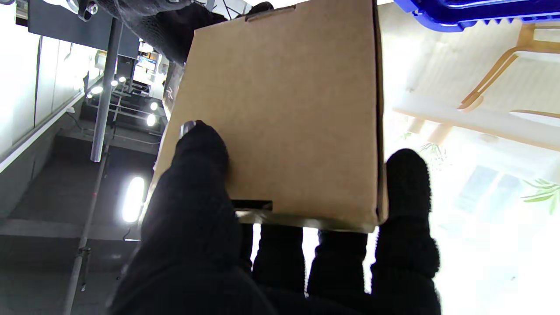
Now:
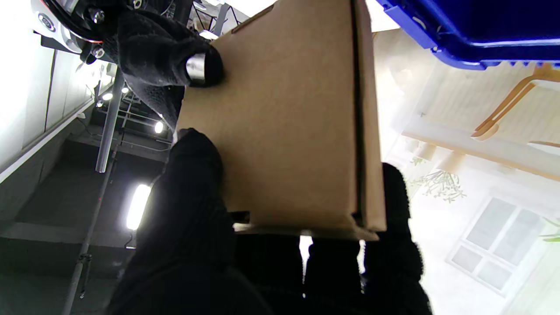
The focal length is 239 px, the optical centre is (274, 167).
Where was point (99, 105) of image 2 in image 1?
[89, 97]
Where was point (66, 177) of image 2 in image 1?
[59, 172]
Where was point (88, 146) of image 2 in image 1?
[79, 141]
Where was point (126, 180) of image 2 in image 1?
[120, 175]
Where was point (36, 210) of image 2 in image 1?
[31, 206]
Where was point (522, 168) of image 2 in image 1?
[505, 135]
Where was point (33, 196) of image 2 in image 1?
[27, 192]
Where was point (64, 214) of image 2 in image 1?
[59, 210]
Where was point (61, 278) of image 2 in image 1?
[61, 272]
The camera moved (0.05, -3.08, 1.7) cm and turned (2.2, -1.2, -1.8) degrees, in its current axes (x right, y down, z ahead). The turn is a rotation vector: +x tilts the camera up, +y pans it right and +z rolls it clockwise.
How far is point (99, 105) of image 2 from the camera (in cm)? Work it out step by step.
Match in image 1: (89, 97)
Lens distortion: small
Corrected for the turn = (89, 97) rotated by (-2.2, 1.2, 1.8) degrees = (101, 102)
Disparity in y = 102 - 105 = -3 px, too small to triangulate
Estimated depth: about 444.1 cm
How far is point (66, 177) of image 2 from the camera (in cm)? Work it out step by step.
Match in image 1: (59, 172)
Lens distortion: small
Corrected for the turn = (59, 172) rotated by (-2.2, 1.2, 1.8) degrees = (67, 174)
Disparity in y = 174 - 177 = -3 px, too small to triangulate
Estimated depth: about 360.1 cm
